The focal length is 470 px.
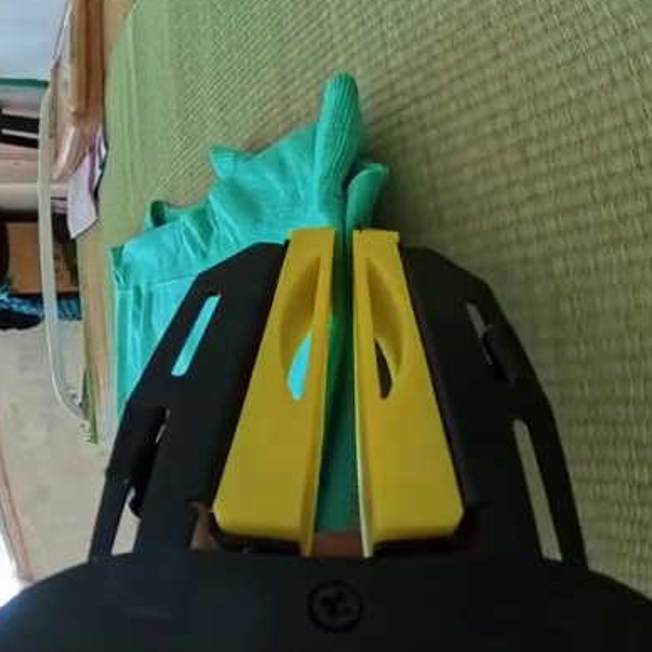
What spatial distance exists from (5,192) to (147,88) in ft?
7.759

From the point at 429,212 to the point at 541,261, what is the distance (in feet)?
0.244

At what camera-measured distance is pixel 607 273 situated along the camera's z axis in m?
0.179

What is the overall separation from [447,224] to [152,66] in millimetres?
621

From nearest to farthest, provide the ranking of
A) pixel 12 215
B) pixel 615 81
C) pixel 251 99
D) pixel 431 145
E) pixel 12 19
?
pixel 615 81 < pixel 431 145 < pixel 251 99 < pixel 12 19 < pixel 12 215

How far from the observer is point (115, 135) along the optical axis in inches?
34.19

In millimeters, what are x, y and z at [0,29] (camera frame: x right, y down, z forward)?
(-994, -835, 1030)

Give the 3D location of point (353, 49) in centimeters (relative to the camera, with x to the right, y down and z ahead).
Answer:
(1.8, -18.5, 28.2)

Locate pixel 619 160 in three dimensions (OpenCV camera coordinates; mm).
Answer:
(122, -65, 165)

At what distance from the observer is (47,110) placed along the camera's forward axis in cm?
122.8

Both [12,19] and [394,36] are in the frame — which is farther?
[12,19]

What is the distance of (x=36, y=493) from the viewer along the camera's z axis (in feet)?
10.843

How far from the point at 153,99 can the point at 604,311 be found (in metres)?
0.681

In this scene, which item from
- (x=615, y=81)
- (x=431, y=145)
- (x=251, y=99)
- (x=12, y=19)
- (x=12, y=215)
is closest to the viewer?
(x=615, y=81)

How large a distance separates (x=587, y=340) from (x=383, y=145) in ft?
0.542

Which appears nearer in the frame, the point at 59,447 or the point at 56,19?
the point at 56,19

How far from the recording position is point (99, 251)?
1027mm

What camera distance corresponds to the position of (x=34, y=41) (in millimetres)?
1134

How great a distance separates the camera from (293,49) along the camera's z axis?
340 mm

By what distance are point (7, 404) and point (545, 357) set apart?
3.950m

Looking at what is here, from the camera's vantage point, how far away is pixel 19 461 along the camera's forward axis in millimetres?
3242

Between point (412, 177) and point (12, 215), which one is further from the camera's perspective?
point (12, 215)

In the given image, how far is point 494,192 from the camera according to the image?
0.719ft
